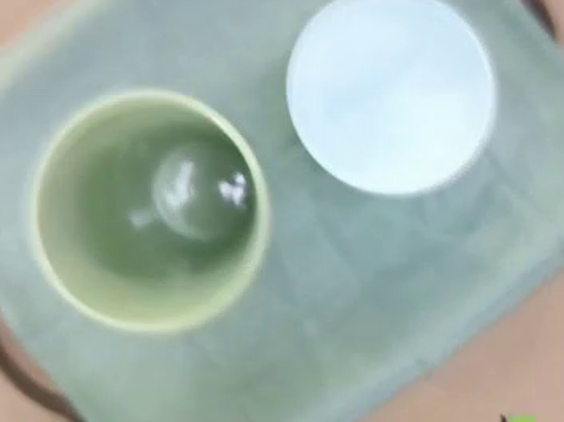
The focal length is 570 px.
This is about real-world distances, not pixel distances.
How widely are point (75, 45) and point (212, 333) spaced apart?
0.677 feet

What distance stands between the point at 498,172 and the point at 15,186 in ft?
1.039

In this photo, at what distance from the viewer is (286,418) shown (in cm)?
36.6

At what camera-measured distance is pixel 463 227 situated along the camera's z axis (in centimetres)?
35.9

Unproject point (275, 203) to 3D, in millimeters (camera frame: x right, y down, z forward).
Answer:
(-4, -5, 360)

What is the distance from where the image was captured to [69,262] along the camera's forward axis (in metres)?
0.222

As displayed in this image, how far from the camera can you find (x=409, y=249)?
0.362m

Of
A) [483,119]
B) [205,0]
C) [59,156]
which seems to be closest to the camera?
[59,156]

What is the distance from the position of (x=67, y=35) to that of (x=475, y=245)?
0.295 meters

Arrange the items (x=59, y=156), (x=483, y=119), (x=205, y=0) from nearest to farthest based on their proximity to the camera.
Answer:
(x=59, y=156) < (x=483, y=119) < (x=205, y=0)

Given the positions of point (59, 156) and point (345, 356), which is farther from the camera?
point (345, 356)

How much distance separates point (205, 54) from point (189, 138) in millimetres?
54

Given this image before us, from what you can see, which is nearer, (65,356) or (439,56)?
(439,56)

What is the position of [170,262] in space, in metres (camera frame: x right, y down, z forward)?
(-0.068, 0.031, 0.344)

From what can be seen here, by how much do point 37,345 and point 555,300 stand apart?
364 mm

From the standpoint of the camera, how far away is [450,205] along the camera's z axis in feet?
1.180

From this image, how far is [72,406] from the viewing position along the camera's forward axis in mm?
357

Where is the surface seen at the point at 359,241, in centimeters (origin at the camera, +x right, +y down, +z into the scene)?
(4.9, 1.9, 36.2)

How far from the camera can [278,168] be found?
358 millimetres

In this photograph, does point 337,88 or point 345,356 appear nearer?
point 337,88

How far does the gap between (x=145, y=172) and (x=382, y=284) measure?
0.548 ft

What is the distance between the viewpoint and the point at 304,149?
1.169ft

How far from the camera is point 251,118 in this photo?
0.355 meters
